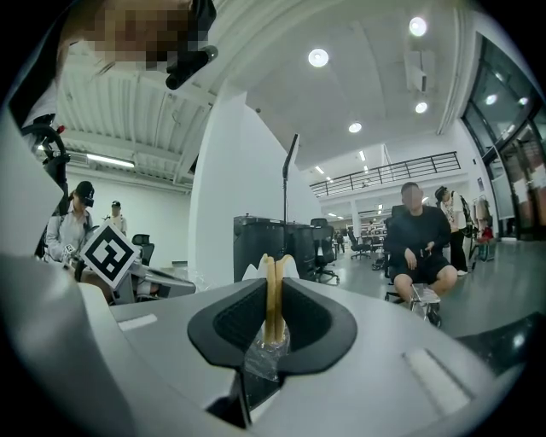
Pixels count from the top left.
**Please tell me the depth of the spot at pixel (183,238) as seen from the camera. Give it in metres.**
approximately 3.37 metres

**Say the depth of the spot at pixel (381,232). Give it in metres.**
approximately 4.27 metres

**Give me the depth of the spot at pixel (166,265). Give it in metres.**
approximately 2.90 metres

